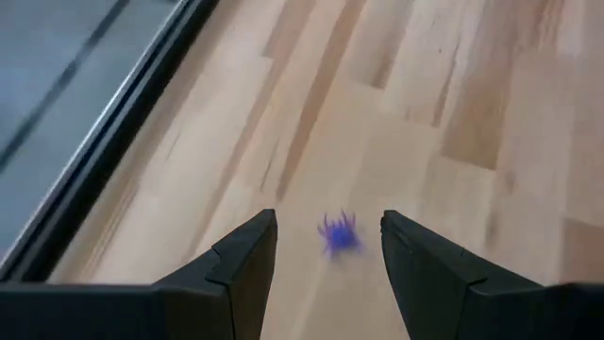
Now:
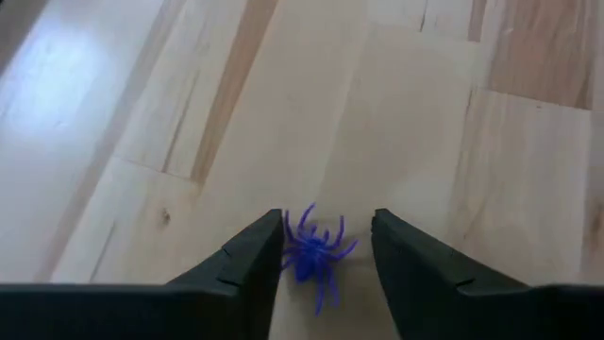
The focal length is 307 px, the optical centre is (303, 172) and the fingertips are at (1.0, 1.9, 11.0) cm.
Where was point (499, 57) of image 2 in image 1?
[448, 136]
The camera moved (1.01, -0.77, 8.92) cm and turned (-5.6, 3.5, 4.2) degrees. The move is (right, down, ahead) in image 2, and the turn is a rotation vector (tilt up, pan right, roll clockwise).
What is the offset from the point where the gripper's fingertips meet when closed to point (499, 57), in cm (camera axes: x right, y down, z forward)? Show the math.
In image 1: (448, 136)
Lens distortion: small
With the camera's turn undone = (448, 136) rotated by (5.6, -3.5, -4.2) degrees = (424, 97)
Disparity in x = 424 - 499 = -75 px
Pixels from centre = 424 - 303 = 121 px
Depth = (focal length * move right - pixels from centre * move ahead) / disparity = (307 * 1.01 - 121 * 8.92) / (-75) = (310.07 - 1079.32) / (-75) = -769.25 / (-75) = 10.3 cm
Right of the camera = (x - centre x) * depth / focal length = (499 - 303) * 10.3 / 307 = 6.6 cm
Down from the camera = (y - centre y) * depth / focal length = (57 - 172) * 10.3 / 307 = -3.9 cm
From the fingertips = (right, down, depth) - fingertips = (6.6, -3.9, 10.3) - (1.0, 1.9, 11.0) = (5.6, -5.8, -0.7) cm
Would the fingertips close on that exact spot? no
